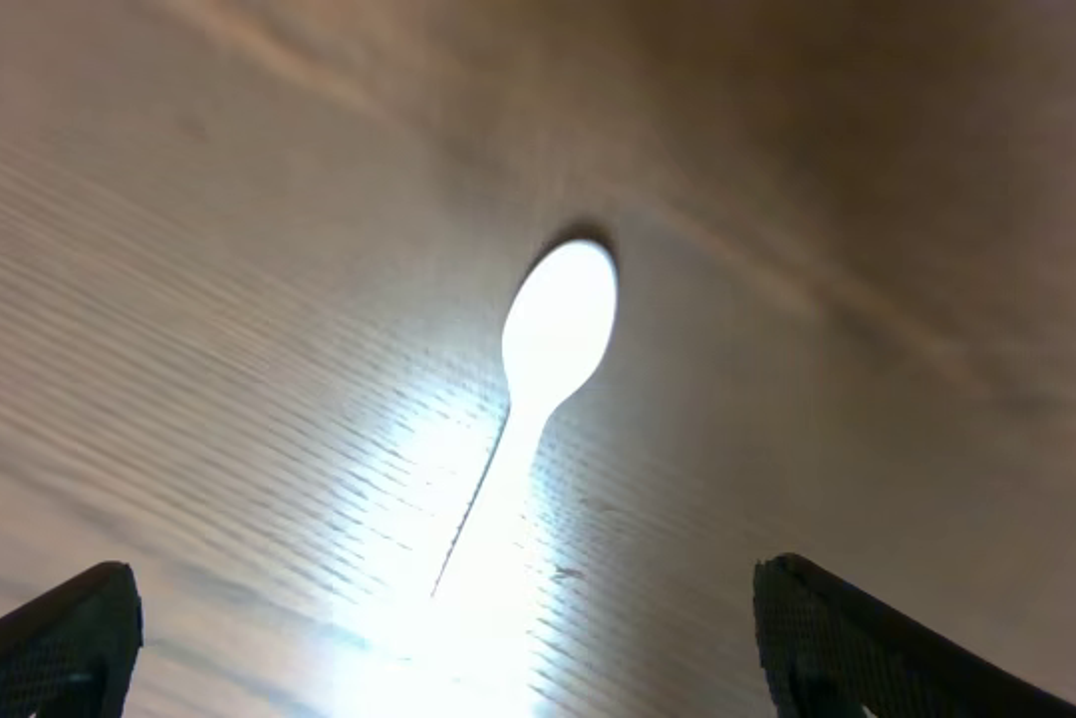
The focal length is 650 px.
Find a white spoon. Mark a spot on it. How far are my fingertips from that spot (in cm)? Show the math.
Where the fingertips would meet: at (459, 589), depth: about 9.5 cm
White spoon: at (560, 320), depth: about 21.8 cm
Forward = object depth - fingertip depth = 21.8 - 9.5 = 12.3 cm
Right of the fingertips: about 3.3 cm
Down from the fingertips: about -4.7 cm
Total distance = sqrt(forward^2 + right^2 + down^2) = sqrt(12.3^2 + 3.3^2 + (-4.7)^2) = 13.6 cm
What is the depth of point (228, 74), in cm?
21.5
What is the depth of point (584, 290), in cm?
21.5
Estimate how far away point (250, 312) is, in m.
0.234
